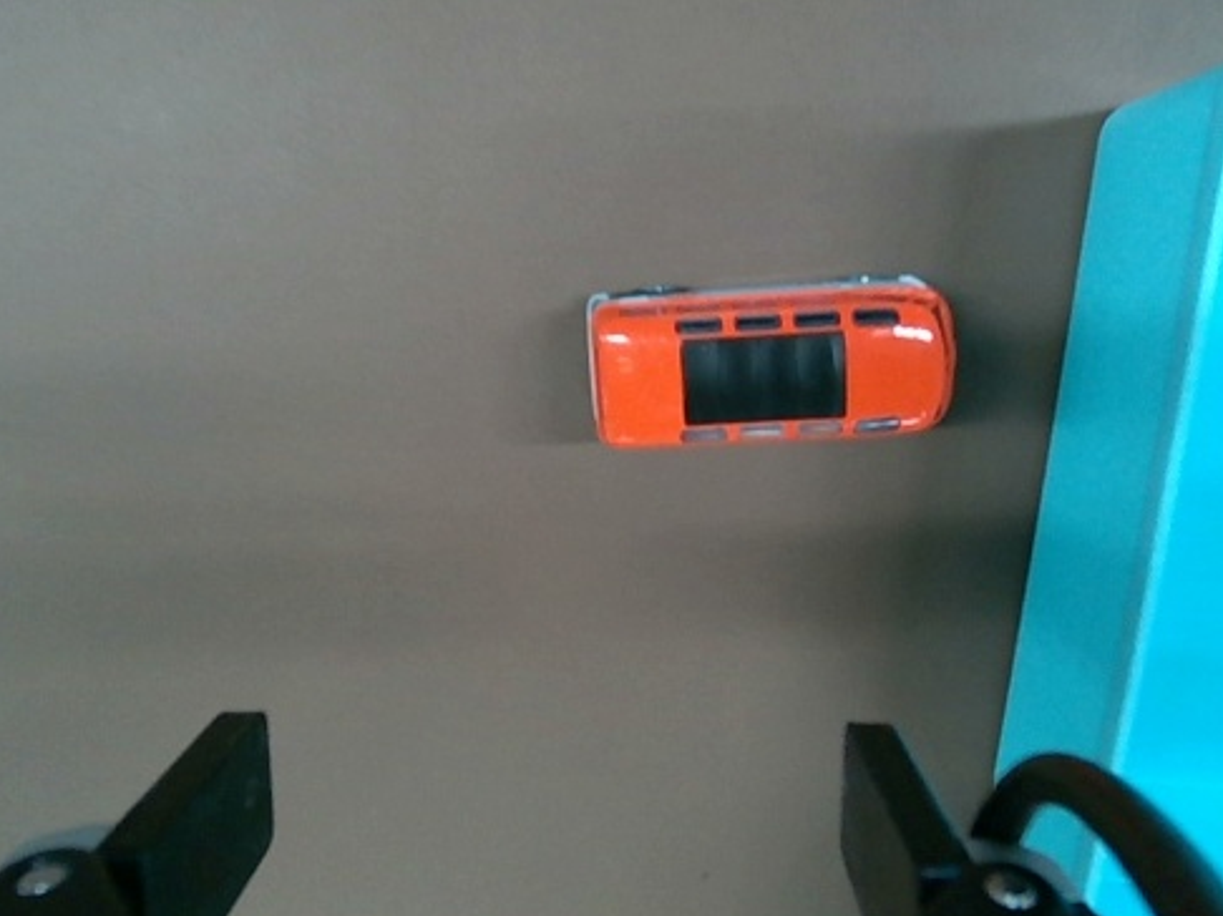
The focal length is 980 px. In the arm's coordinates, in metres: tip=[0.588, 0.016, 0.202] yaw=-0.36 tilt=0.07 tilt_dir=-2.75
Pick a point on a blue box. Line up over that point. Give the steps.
Blue box: at (1219, 645)
Where the gripper would land: (618, 457)
Error right in the image ≈ 0.226 m
Error up in the image ≈ -0.071 m
Image right, in the arm's axes = (cos(yaw), sin(yaw)) = (cos(-0.36), sin(-0.36)) = (0.936, -0.352)
Image up, in the arm's axes = (-sin(yaw), cos(yaw)) = (0.352, 0.936)
Move = error right × image right + error up × image up = 0.226 × (0.936, -0.352) + (-0.071) × (0.352, 0.936) = (0.187, -0.146) m
Target = tip + move = (0.588, 0.016) + (0.187, -0.146) = (0.775, -0.130) m
Distance to move = √(0.187² + (-0.146)²) = 0.237 m
Lined up before the move (within 0.02 m)? 0.237 ≥ 0.02, so no
